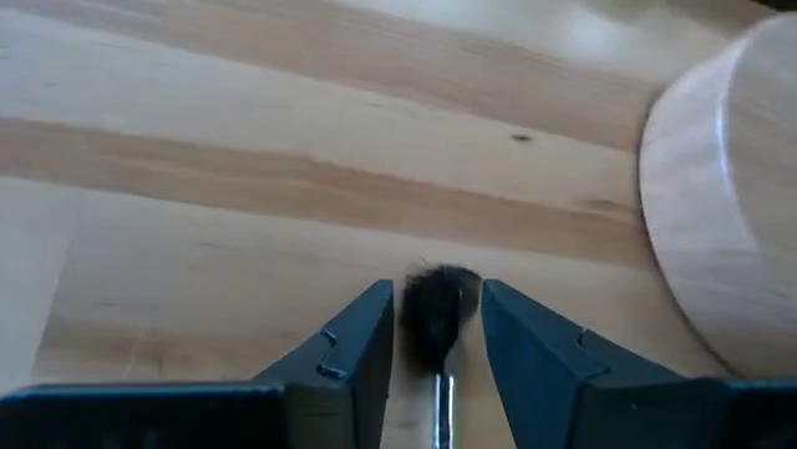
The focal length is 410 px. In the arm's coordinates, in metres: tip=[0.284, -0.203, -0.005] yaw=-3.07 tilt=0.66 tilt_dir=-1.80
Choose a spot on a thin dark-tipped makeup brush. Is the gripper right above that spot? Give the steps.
Thin dark-tipped makeup brush: at (438, 313)
Going straight down, the gripper lands at: (430, 299)
Offset right in the picture ≈ 0.003 m
Offset up in the picture ≈ -0.004 m
Picture right, in the arm's axes = (cos(yaw), sin(yaw)) = (cos(-3.07), sin(-3.07)) = (-0.997, -0.072)
Picture up, in the arm's axes = (-sin(yaw), cos(yaw)) = (0.072, -0.997)
Move = offset right × picture right + offset up × picture up = 0.003 × (-0.997, -0.072) + (-0.004) × (0.072, -0.997) = (-0.003, 0.004) m
Target = tip + move = (0.284, -0.203) + (-0.003, 0.004) = (0.281, -0.199) m
Distance to move = √((-0.003)² + 0.004²) = 0.005 m
Lined up (within 0.02 m)? 0.005 < 0.02, so yes
